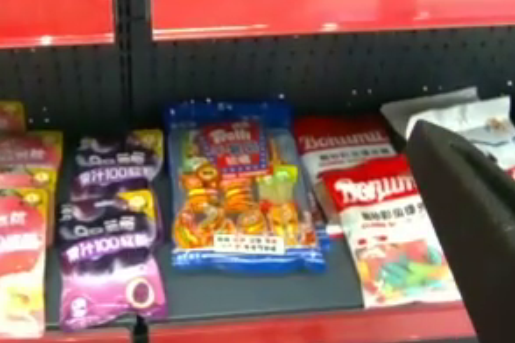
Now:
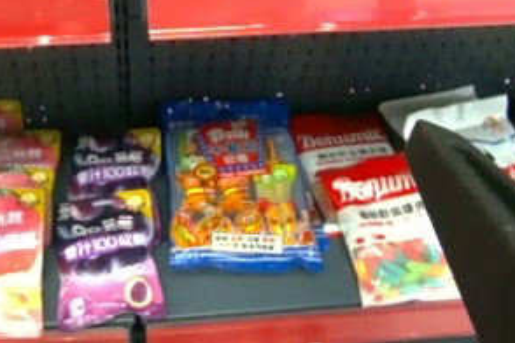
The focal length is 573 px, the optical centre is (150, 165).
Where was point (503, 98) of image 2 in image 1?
[506, 100]
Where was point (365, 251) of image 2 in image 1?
[367, 252]
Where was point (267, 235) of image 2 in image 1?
[269, 236]
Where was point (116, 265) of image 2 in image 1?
[118, 265]
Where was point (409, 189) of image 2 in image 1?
[410, 190]
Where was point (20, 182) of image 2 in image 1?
[22, 183]
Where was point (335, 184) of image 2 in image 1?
[337, 185]
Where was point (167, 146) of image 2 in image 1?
[169, 147]
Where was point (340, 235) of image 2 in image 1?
[343, 236]
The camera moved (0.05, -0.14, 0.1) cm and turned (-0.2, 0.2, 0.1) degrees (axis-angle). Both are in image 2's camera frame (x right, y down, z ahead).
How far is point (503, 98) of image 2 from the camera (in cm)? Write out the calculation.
In image 1: (506, 100)
Lens distortion: small
Corrected for the turn = (506, 100) rotated by (0.2, -0.2, -0.1) degrees = (503, 97)
Parallax in y = 97 - 98 = -1 px, too small to triangulate
Depth by eye: about 69.1 cm
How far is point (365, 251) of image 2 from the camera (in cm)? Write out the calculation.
In image 1: (367, 252)
Lens distortion: small
Corrected for the turn = (367, 252) rotated by (0.2, -0.2, -0.1) degrees = (365, 249)
Parallax in y = 249 - 251 = -2 px, too small to triangulate
Depth by eye: about 61.6 cm
